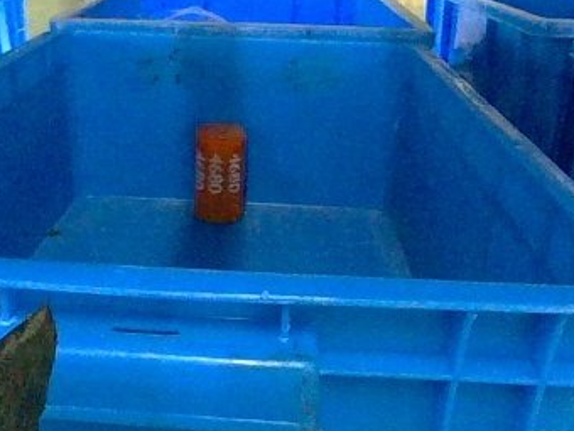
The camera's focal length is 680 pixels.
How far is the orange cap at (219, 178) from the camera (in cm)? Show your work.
Physical size: about 8.5 cm
Opposite edges: (218, 222), (221, 124)
Size in the image = sqrt((221 - 218)^2 + (222 - 124)^2) = 98 px
Distance from the camera = focal length * physical size / size in the image = 680 * 8.5 / 98 = 59.0 cm
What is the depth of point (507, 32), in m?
0.70
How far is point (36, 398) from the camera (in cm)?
9.8
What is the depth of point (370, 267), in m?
0.54
